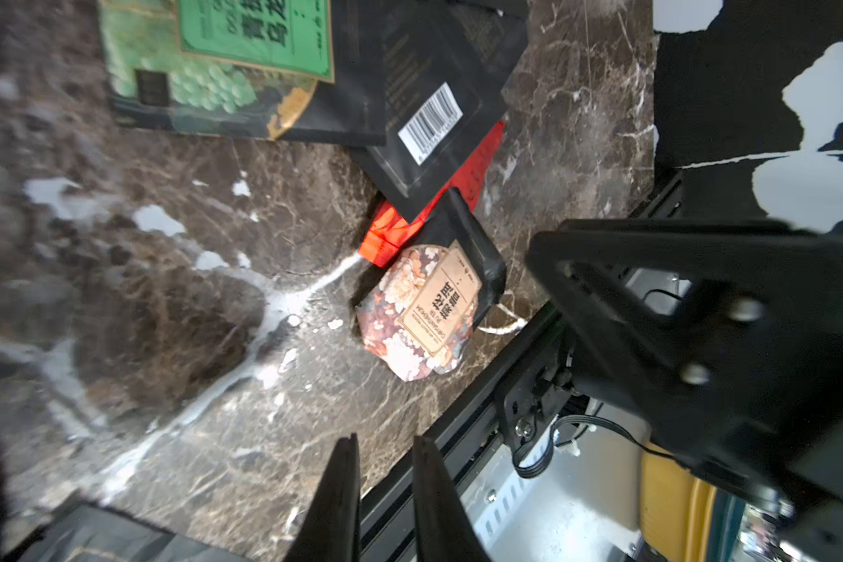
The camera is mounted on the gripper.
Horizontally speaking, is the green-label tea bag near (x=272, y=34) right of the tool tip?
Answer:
No
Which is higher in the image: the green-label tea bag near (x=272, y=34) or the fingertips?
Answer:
The green-label tea bag near (x=272, y=34)
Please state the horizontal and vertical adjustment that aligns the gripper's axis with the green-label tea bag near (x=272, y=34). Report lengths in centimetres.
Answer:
4.1 left, 10.8 up
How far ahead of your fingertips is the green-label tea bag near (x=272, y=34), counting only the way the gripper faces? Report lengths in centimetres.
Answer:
6.8
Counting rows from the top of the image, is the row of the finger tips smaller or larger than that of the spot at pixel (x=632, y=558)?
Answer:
Smaller
